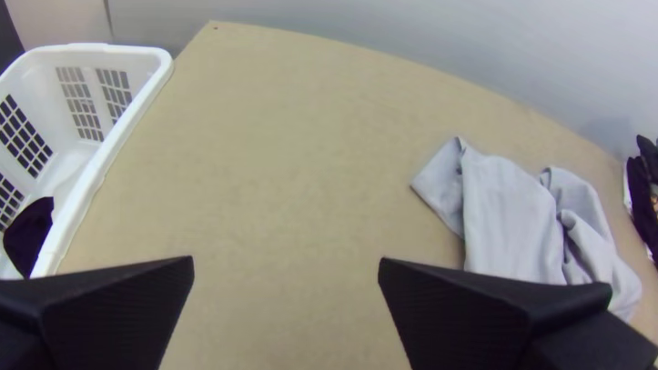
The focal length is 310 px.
What's the depth to the spot at pixel (x=167, y=125), in cm?
roughly 33.1cm
How far does the spot at pixel (x=161, y=118) lie from the point of view of this shot, in cm?
roughly 33.6cm
the camera and the spot at pixel (x=15, y=178) more than 19cm apart?
yes
Which sits in front relative to the camera, the spot at pixel (x=534, y=151) or the spot at pixel (x=254, y=344)?
the spot at pixel (x=254, y=344)
